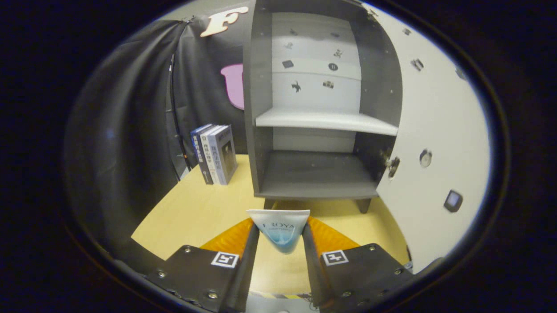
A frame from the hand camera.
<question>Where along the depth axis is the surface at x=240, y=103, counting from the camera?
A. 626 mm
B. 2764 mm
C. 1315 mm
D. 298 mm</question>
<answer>A</answer>
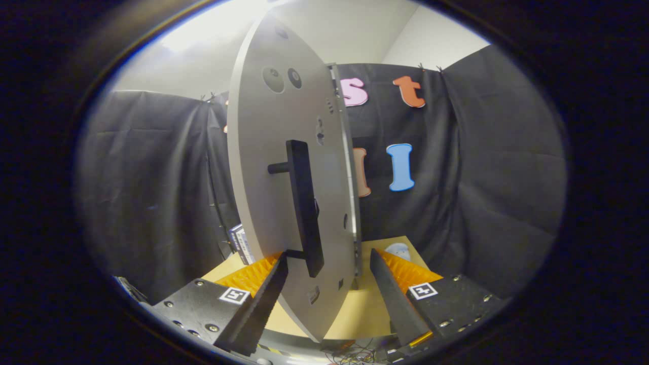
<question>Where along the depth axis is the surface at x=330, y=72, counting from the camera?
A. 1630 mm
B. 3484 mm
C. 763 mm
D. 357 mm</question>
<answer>D</answer>
